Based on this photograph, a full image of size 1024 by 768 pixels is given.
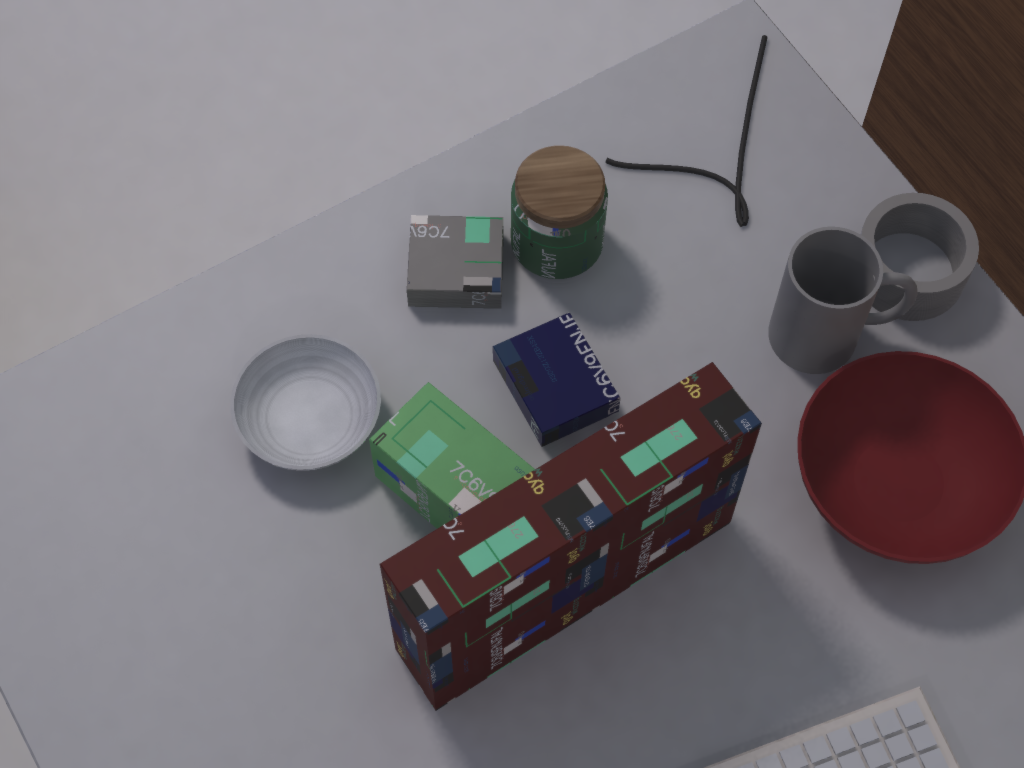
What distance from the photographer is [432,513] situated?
4.318ft

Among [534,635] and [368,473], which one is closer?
[534,635]

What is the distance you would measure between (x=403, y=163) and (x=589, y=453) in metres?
1.37

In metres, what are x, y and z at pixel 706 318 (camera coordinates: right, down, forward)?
(0.163, -0.055, 1.425)

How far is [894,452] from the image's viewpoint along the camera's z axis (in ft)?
4.48

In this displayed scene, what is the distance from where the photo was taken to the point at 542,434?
1349mm

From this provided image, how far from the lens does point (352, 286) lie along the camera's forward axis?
1.44 meters

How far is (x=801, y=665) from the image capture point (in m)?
1.29

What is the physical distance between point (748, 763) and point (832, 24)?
1.61m

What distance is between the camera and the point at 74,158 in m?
2.47

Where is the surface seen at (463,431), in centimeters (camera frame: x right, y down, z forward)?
(-3.7, 3.6, 129.8)

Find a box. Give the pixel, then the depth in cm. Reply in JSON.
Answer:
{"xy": [556, 379], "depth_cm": 136.8}

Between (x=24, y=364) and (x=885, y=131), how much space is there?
40.36 inches

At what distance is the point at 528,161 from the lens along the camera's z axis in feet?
4.53

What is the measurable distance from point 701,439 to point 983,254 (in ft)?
2.73

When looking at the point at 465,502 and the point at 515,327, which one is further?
the point at 515,327

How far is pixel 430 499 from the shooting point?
50.87 inches

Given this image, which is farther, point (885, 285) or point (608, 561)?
point (885, 285)
